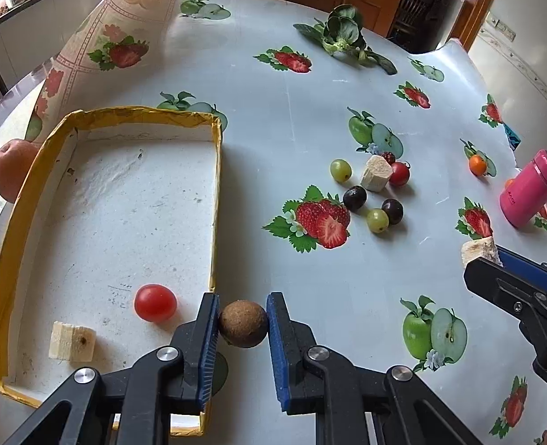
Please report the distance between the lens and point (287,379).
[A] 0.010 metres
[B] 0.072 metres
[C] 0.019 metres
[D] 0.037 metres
[B]
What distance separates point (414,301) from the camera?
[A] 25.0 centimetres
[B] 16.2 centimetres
[A]
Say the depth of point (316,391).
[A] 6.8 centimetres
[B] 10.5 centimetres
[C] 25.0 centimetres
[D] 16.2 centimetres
[A]
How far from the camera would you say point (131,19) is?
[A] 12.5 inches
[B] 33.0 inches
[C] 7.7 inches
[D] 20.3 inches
[A]
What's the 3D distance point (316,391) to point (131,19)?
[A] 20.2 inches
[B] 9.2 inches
[A]
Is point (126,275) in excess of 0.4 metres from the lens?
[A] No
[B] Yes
[A]
